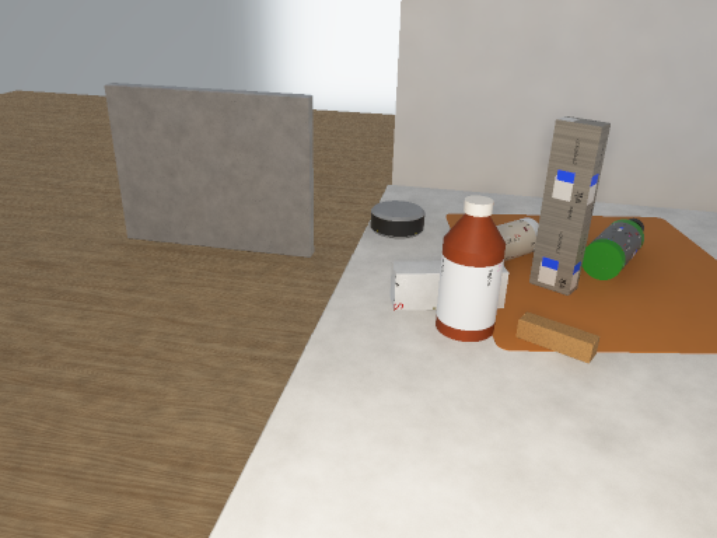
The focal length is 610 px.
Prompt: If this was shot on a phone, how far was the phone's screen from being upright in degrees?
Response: around 26 deg

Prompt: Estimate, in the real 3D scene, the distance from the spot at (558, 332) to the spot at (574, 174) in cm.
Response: around 19.8 centimeters

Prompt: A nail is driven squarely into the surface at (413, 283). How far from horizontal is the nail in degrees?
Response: around 0 deg

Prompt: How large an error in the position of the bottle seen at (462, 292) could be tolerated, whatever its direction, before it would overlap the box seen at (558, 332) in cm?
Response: around 2.5 centimeters

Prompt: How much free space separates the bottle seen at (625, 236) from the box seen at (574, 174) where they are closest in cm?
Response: around 4.5 centimeters

